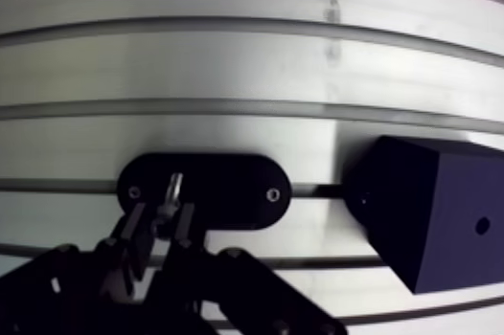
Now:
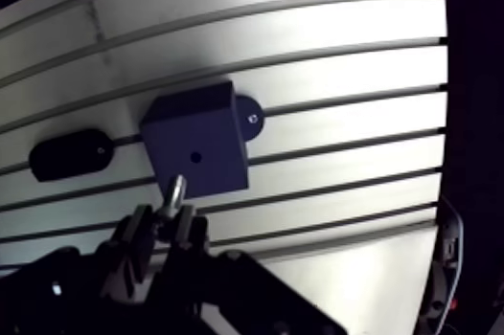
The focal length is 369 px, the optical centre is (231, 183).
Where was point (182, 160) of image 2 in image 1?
[462, 226]
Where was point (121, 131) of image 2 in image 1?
[307, 174]
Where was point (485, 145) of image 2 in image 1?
hidden
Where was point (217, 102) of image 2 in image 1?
out of view
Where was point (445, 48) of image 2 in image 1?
out of view
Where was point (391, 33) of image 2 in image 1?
out of view
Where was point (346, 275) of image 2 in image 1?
out of view
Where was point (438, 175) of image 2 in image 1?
out of view
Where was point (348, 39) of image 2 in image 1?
out of view
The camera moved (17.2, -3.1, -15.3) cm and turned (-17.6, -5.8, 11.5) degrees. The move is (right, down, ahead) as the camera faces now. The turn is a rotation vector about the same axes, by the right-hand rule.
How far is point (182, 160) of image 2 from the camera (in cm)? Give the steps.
Same point in image 1: (462, 226)
Lens distortion: too large to triangulate
Estimated depth ≈ 29.5 cm
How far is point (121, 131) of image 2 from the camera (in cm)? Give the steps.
Same point in image 1: (307, 174)
Lens distortion: too large to triangulate
Estimated depth ≈ 35.7 cm
